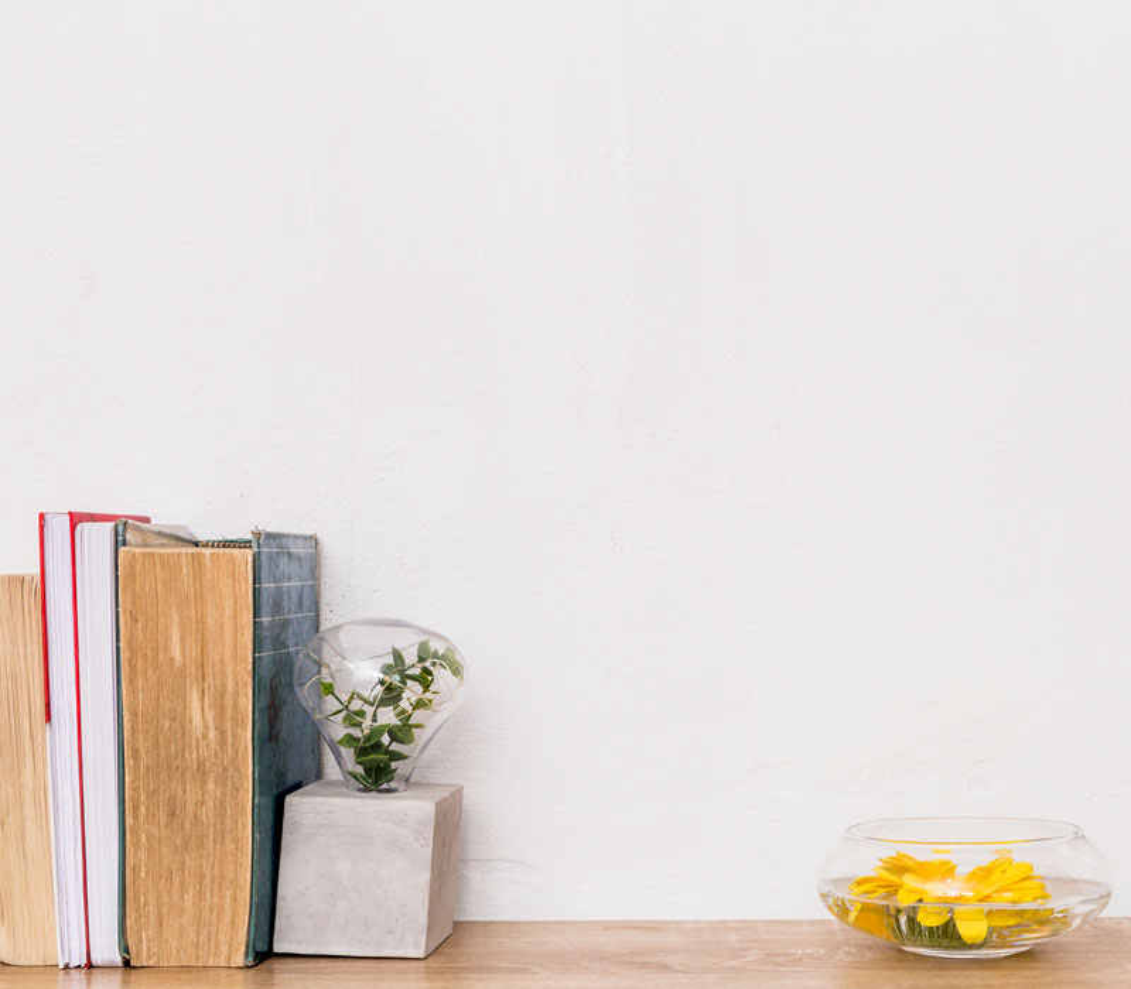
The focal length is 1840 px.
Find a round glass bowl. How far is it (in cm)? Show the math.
Location: (964, 882)
Edges: (817, 885), (1109, 887)
Size in pixels = sqrt((1109 - 817)**2 + (887 - 885)**2) = 292 px
Real size ~ 14.1 cm
Distance = focal length * real size / size in pixels = 1840 * 14.1 / 292 = 88.8 cm
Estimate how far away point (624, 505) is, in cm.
97.7
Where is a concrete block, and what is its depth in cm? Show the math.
Location: (368, 871)
Edges: (274, 924), (461, 810)
Size in pixels = sqrt((461 - 274)**2 + (924 - 810)**2) = 219 px
Real size ~ 10.6 cm
Distance = focal length * real size / size in pixels = 1840 * 10.6 / 219 = 89.1 cm
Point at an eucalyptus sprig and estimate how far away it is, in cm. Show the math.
Location: (390, 711)
Edges: (349, 774), (433, 646)
Size in pixels = sqrt((433 - 349)**2 + (774 - 646)**2) = 153 px
Real size ~ 7.6 cm
Distance = focal length * real size / size in pixels = 1840 * 7.6 / 153 = 91.4 cm
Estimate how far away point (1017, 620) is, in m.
0.970
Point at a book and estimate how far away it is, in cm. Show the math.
Location: (65, 728)
Edges: (61, 512), (74, 965)
Size in pixels = sqrt((74 - 61)**2 + (965 - 512)**2) = 453 px
Real size ~ 22.1 cm
Distance = focal length * real size / size in pixels = 1840 * 22.1 / 453 = 89.8 cm
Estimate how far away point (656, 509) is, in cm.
97.6
